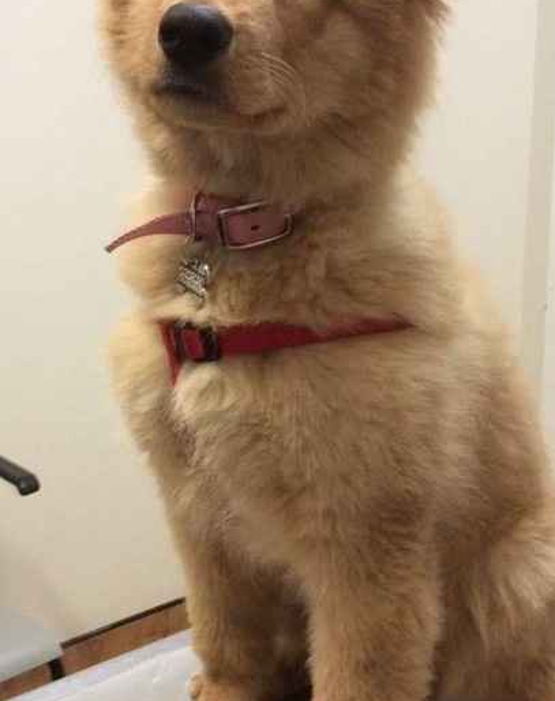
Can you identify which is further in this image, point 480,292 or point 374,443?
point 480,292

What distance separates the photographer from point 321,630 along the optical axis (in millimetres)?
1106

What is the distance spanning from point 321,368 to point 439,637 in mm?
357

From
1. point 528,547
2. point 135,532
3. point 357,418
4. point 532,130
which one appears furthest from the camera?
point 135,532

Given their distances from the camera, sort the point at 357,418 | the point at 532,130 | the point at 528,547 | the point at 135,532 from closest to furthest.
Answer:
1. the point at 357,418
2. the point at 528,547
3. the point at 532,130
4. the point at 135,532

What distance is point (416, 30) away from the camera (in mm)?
1109

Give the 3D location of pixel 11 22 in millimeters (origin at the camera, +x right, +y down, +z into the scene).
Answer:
(-652, -804, 2491)

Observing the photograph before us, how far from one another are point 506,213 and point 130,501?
4.22 feet

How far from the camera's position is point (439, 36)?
1137 millimetres

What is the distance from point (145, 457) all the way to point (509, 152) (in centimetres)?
160

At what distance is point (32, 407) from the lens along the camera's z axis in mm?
2679

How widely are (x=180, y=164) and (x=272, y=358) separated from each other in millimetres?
253

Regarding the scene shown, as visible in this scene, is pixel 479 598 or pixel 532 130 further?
pixel 532 130

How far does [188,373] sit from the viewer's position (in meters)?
1.09

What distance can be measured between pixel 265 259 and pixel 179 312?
0.36 ft

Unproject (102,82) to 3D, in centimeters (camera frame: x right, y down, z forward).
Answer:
(-45, -70, 266)

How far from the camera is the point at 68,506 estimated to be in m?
2.79

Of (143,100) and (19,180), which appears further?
(19,180)

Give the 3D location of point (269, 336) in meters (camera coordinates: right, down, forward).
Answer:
(-0.01, -0.01, 1.06)

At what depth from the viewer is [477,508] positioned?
3.94 feet

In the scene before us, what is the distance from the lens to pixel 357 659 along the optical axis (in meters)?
1.08

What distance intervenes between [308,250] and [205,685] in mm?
596

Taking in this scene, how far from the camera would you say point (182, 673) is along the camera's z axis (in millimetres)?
1539
